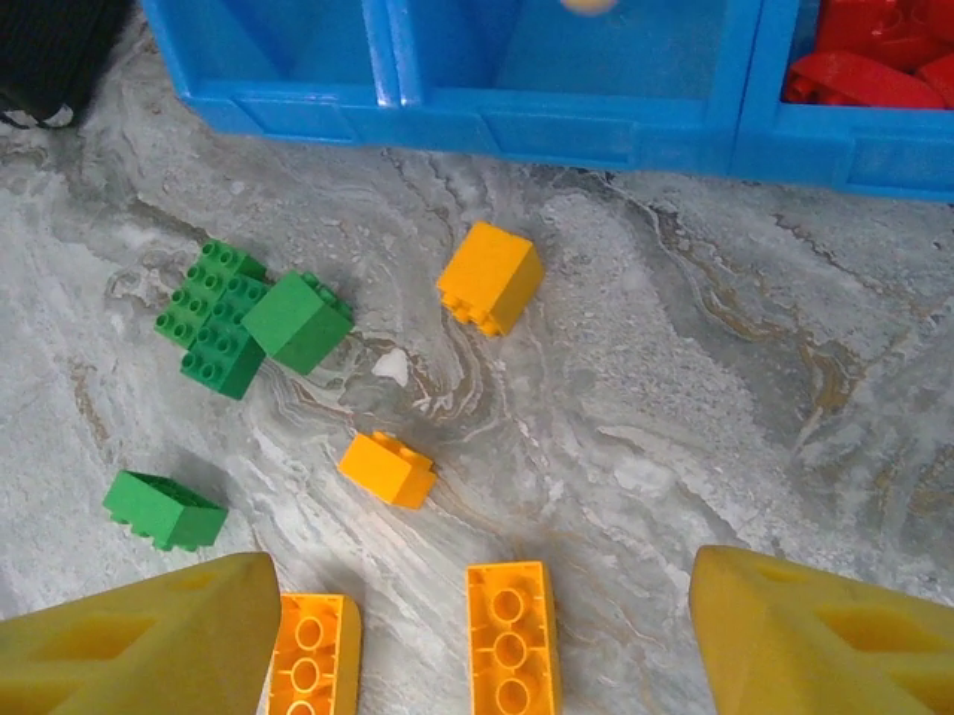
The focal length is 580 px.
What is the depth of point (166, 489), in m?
0.292
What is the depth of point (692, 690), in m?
0.218
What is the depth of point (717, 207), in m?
0.278
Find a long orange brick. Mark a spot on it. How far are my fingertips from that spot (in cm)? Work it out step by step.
Where the fingertips would meet: pixel (485, 578), depth ≈ 9.3 cm
Long orange brick: pixel (510, 633), depth ≈ 22.3 cm
Ahead = object depth − fingertip depth = 22.3 − 9.3 = 13.0 cm
Right of the fingertips ≈ 1.1 cm
Down from the fingertips ≈ 7.1 cm
Total distance = √(ahead² + right² + down²) = √(13.0² + 1.1² + 7.1²) = 14.9 cm
